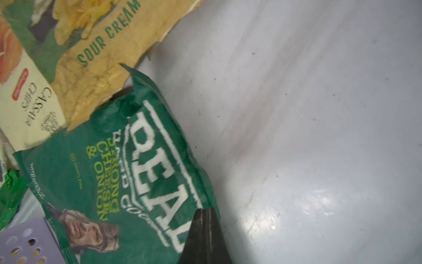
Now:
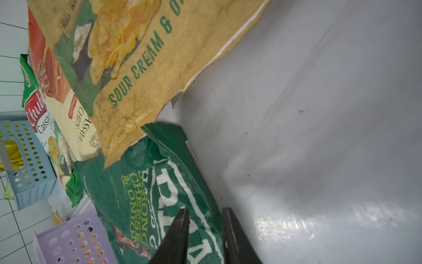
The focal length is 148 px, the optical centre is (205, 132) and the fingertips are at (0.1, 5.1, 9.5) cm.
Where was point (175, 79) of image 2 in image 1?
[152, 35]
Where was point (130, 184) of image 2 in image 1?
[97, 155]
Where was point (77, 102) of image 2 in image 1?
[29, 75]
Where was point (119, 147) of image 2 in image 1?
[87, 110]
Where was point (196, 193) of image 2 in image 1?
[174, 133]
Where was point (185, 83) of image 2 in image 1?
[161, 35]
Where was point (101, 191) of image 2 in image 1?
[57, 174]
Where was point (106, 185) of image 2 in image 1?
[64, 166]
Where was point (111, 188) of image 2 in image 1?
[72, 168]
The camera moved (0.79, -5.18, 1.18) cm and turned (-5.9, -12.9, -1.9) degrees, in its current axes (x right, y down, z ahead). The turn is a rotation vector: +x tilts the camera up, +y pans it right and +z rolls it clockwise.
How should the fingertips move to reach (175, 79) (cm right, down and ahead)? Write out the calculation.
In image 1: (152, 35)
Lens distortion: small
Corrected for the turn = (152, 35) rotated by (5.9, 12.9, 1.9) degrees = (188, 16)
Disparity in y = 16 - 79 = -63 px
Pixels from centre = 16 - 132 = -116 px
Depth = (focal length * move down - pixels from centre * move ahead) / disparity = (148 * (-5.18) - (-116) * 1.18) / (-63) = (-766.64 - (-136.88)) / (-63) = -629.76 / (-63) = 10.0 cm
Right of the camera: about -2.0 cm
Down from the camera: about -3.3 cm
From the fingertips = (right, down, depth) - fingertips = (-2.0, -3.3, 10.0) - (0.1, 5.1, 9.5) = (-2.1, -8.4, 0.5) cm
Would the fingertips close on that exact spot? no
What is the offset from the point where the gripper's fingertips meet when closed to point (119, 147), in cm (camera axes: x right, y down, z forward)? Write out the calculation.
In image 1: (87, 110)
Lens distortion: small
Corrected for the turn = (87, 110) rotated by (5.9, 12.9, 1.9) degrees = (133, 95)
Disparity in y = 95 - 147 = -52 px
Pixels from centre = 95 - 132 = -37 px
Depth = (focal length * move down - pixels from centre * move ahead) / disparity = (148 * (-5.18) - (-37) * 1.18) / (-52) = (-766.64 - (-43.66)) / (-52) = -722.98 / (-52) = 13.9 cm
Right of the camera = (x - centre x) * depth / focal length = (119 - 205) * 13.9 / 148 = -8.1 cm
Down from the camera = (y - centre y) * depth / focal length = (147 - 132) * 13.9 / 148 = 1.4 cm
From the fingertips = (right, down, depth) - fingertips = (-8.1, 1.4, 13.9) - (0.1, 5.1, 9.5) = (-8.2, -3.7, 4.4) cm
Would the fingertips close on that exact spot? no
